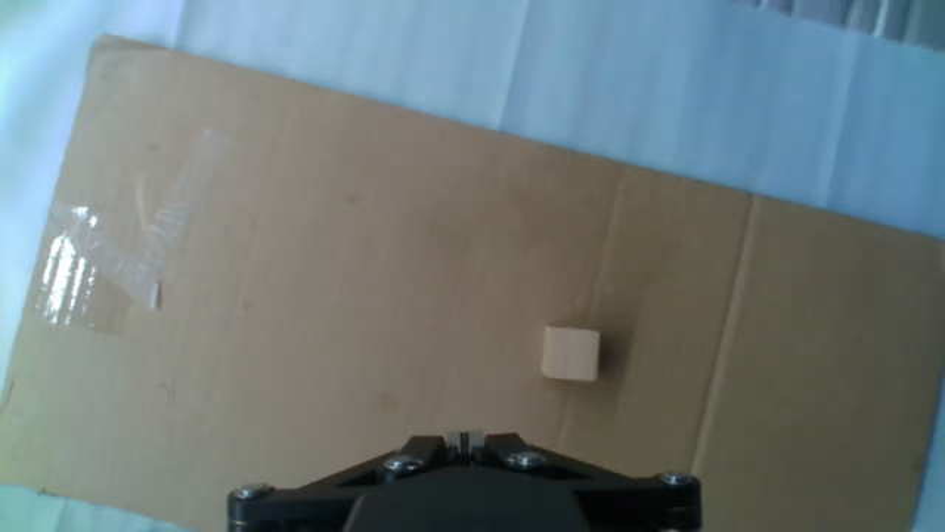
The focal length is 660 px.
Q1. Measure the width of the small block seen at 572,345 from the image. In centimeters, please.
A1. 3.2

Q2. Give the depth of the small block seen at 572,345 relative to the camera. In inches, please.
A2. 15.8

